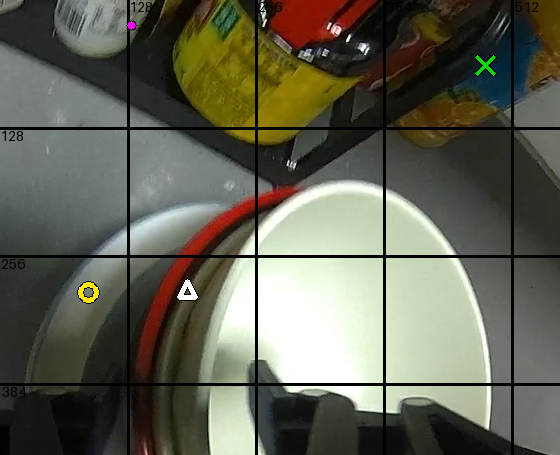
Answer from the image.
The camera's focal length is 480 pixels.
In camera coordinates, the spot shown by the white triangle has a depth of 14.7cm.
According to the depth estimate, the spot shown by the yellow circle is 19.8cm from the camera.
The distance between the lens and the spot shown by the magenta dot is 25.0cm.
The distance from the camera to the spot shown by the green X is 34.0cm.
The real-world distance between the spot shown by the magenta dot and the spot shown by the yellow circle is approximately 15.6cm.
